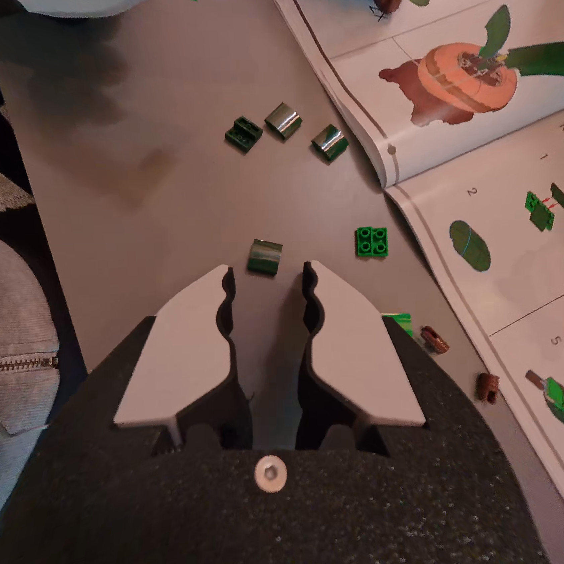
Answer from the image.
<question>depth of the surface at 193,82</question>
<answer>16.7 centimetres</answer>
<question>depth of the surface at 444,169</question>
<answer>16.4 centimetres</answer>
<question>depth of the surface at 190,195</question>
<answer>15.4 centimetres</answer>
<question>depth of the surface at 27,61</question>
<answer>16.2 centimetres</answer>
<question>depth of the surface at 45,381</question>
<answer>18.2 centimetres</answer>
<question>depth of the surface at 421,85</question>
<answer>16.6 centimetres</answer>
